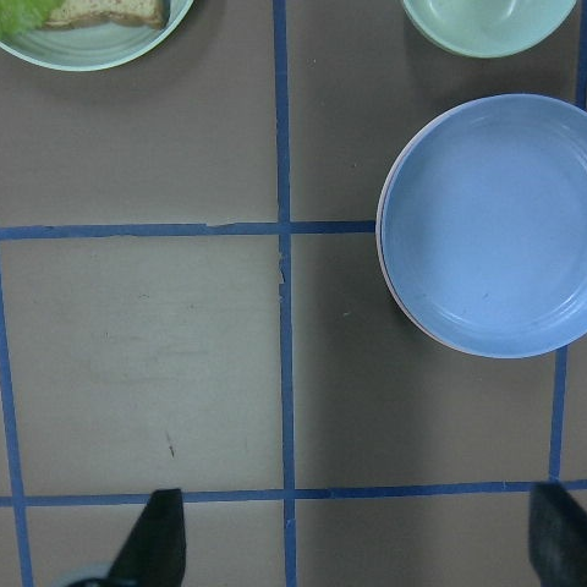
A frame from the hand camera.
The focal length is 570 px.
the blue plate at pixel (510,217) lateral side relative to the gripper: Right.
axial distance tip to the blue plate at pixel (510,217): 13 inches.
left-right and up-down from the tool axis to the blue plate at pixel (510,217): Right 6 inches / up 3 inches.
